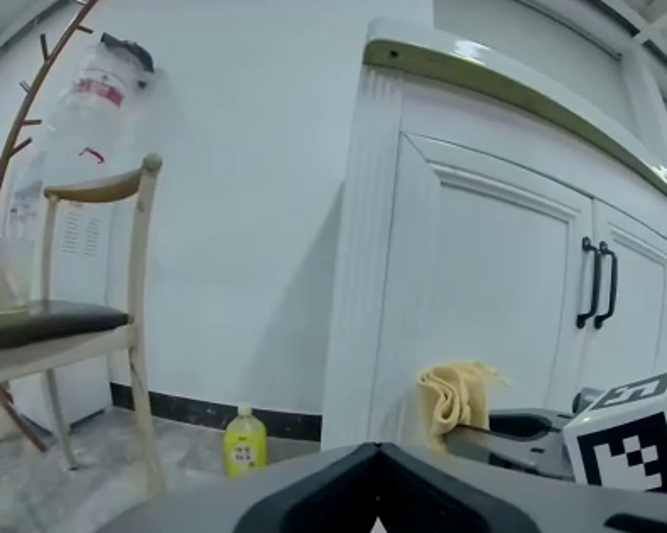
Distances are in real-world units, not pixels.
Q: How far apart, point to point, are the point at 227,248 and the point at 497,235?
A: 71.7 cm
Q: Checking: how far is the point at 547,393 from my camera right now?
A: 23.2 cm
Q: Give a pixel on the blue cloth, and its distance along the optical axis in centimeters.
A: blue cloth not visible
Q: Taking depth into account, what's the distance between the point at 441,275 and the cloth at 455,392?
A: 12.0 cm
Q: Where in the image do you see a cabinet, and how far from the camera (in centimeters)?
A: 490,289, 24.9 cm
